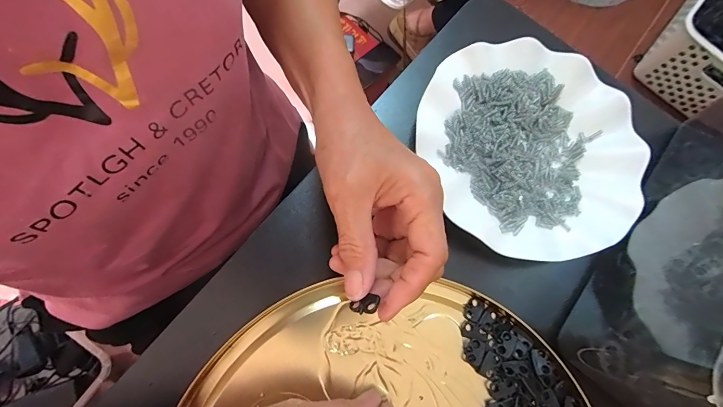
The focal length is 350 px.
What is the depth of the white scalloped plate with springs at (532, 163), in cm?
28.3
